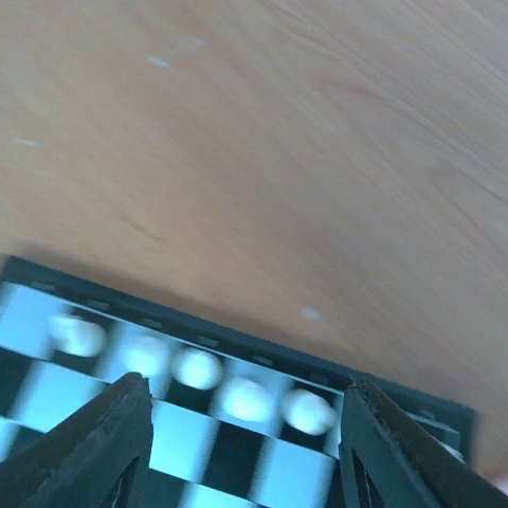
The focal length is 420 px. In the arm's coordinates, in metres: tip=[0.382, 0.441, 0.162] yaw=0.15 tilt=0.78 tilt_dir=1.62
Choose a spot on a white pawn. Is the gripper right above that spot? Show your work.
White pawn: at (78, 338)
Going straight down, the gripper lands at: (228, 397)
Offset right in the picture ≈ -0.080 m
Offset up in the picture ≈ 0.028 m
Picture right, in the arm's axes = (cos(yaw), sin(yaw)) = (cos(0.15), sin(0.15)) = (0.989, 0.149)
Picture up, in the arm's axes = (-sin(yaw), cos(yaw)) = (-0.149, 0.989)
Move = offset right × picture right + offset up × picture up = -0.080 × (0.989, 0.149) + 0.028 × (-0.149, 0.989) = (-0.083, 0.016) m
New position = tip + move = (0.382, 0.441) + (-0.083, 0.016) = (0.299, 0.457) m
Length of the move = √((-0.083)² + 0.016²) = 0.085 m
Lined up (within 0.02 m)? 0.085 ≥ 0.02, so no
